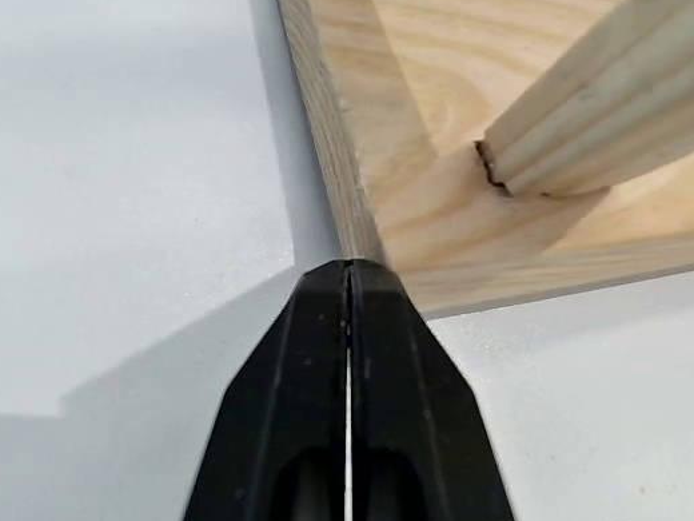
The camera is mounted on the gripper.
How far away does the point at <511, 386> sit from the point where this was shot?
The image puts the point at <511, 386> at a depth of 0.119 m.
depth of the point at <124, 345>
The estimated depth of the point at <124, 345> from the camera is 0.104 m.
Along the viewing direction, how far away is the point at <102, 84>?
The distance from the camera to the point at <102, 84> is 0.128 m.
